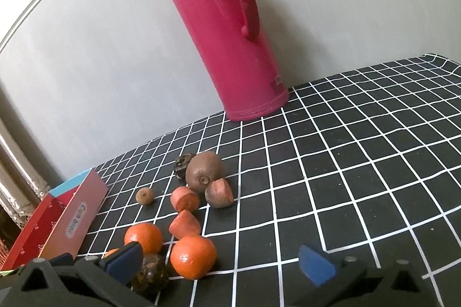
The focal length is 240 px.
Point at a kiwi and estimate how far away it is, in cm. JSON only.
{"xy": [204, 168], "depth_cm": 27.5}
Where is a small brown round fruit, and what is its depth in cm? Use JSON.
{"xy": [145, 195], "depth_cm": 33.2}
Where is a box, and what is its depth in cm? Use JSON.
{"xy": [58, 227], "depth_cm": 29.8}
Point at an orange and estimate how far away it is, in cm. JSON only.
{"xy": [194, 254], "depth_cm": 19.1}
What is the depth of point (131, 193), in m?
0.398
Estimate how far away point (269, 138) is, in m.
0.346
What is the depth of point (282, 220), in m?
0.222
